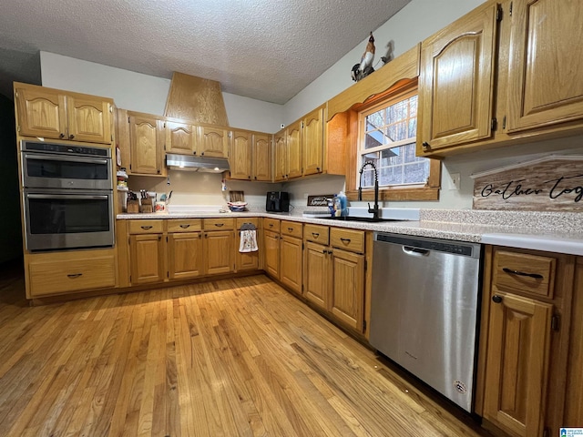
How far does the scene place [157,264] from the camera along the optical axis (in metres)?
2.84

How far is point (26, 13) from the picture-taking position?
7.15ft

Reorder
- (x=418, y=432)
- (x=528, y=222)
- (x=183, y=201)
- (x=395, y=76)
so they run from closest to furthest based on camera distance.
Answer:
(x=418, y=432), (x=528, y=222), (x=395, y=76), (x=183, y=201)

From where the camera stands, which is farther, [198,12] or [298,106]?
[298,106]

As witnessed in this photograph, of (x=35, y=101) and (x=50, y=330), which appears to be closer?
(x=50, y=330)

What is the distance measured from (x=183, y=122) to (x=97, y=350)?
2.73 meters

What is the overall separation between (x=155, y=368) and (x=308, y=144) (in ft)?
8.52

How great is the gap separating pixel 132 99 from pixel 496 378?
4372mm

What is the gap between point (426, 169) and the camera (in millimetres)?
2008

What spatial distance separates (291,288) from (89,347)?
1.78m

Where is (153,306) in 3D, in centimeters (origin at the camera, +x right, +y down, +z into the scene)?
(-143, 91, 244)

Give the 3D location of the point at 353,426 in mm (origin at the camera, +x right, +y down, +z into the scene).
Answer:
(297, 991, 1119)

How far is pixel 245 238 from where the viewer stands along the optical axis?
3.27 metres

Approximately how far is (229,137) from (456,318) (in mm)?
3393

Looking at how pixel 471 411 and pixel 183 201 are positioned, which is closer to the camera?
pixel 471 411

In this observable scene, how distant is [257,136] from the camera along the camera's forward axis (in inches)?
147

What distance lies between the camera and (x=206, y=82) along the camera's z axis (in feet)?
11.2

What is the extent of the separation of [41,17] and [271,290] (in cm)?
359

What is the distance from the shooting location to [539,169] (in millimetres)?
1337

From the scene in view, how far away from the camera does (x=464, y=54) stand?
1.38 meters

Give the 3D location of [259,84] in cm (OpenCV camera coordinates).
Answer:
(-48, -199, 348)

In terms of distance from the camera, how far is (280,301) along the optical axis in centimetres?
256

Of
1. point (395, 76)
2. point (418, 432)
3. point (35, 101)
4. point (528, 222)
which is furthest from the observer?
point (35, 101)
